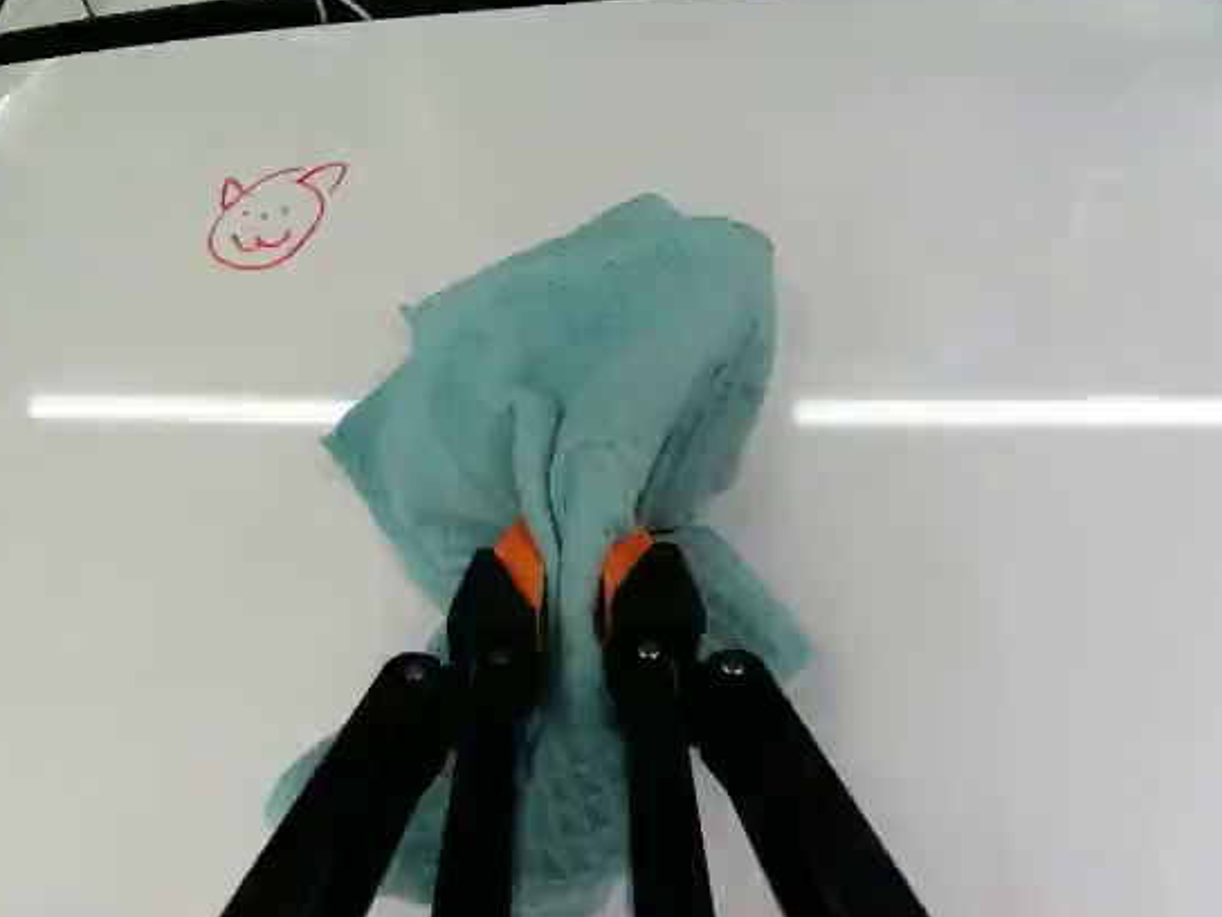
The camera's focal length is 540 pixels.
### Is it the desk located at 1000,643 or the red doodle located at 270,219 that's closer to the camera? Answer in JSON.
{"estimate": "desk"}

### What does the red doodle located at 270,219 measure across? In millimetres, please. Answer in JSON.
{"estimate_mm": 64}

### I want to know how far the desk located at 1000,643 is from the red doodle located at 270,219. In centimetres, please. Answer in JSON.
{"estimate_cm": 37.4}

